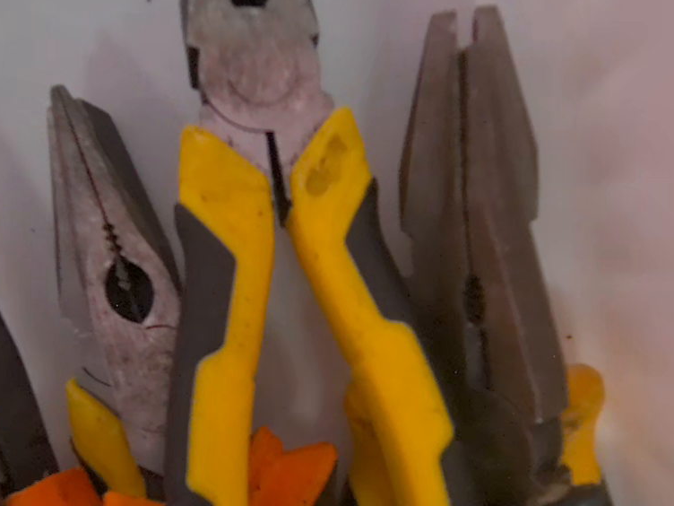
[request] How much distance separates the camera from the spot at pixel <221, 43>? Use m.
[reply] The camera is 0.106 meters from the spot at pixel <221, 43>.
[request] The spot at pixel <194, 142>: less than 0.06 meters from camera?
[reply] No
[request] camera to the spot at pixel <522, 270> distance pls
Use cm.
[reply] It's about 9.9 centimeters away.
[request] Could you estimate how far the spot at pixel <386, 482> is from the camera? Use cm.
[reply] About 11.1 centimeters.
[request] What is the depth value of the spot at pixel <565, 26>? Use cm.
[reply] Estimated at 12.6 centimeters.
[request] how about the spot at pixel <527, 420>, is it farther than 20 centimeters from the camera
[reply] No
